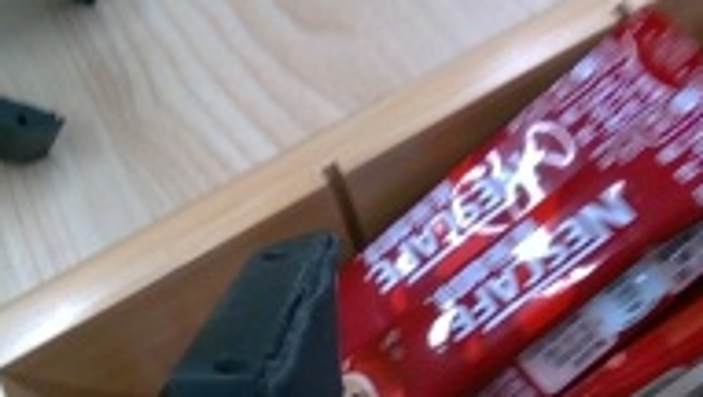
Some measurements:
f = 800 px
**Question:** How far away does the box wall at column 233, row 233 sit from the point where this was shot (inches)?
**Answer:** 5.9

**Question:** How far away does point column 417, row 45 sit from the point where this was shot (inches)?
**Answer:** 10.4

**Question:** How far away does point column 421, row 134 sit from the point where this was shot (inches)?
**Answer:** 6.1

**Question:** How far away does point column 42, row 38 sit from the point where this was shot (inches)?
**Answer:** 11.6

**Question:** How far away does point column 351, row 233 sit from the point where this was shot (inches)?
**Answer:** 6.6

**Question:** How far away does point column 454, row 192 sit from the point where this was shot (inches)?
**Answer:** 6.4

